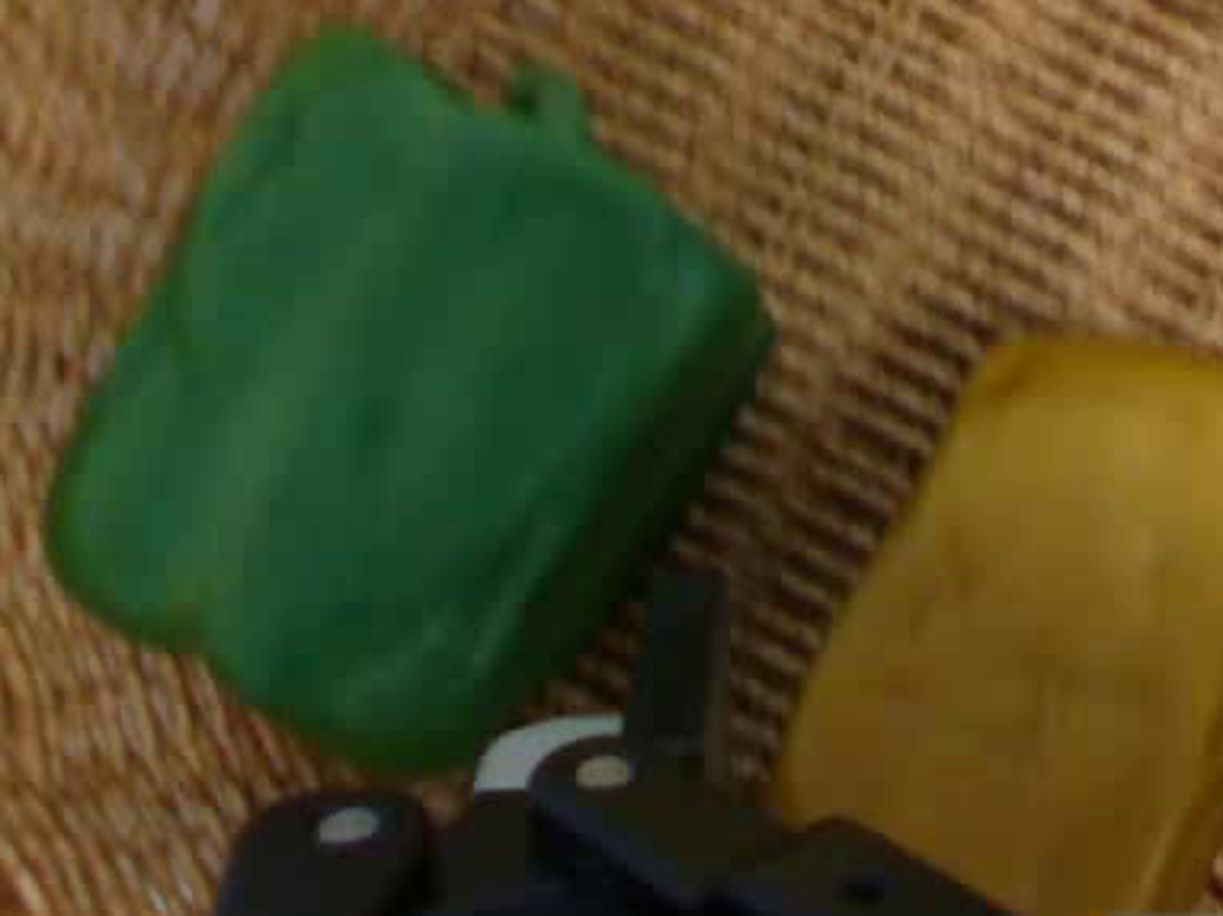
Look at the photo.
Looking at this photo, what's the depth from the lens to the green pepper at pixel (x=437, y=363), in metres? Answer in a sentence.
The green pepper at pixel (x=437, y=363) has a depth from the camera of 0.222 metres.
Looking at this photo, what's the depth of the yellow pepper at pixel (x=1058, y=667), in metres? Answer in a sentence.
The yellow pepper at pixel (x=1058, y=667) has a depth from the camera of 0.219 metres.
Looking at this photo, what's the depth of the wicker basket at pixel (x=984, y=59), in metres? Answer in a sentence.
The wicker basket at pixel (x=984, y=59) has a depth from the camera of 0.286 metres.
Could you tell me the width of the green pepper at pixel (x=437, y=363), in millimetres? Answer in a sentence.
The span of the green pepper at pixel (x=437, y=363) from edge to edge is 69 millimetres.
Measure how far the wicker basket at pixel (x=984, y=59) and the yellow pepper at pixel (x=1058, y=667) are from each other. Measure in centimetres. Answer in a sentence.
The distance of the wicker basket at pixel (x=984, y=59) from the yellow pepper at pixel (x=1058, y=667) is about 10.5 centimetres.
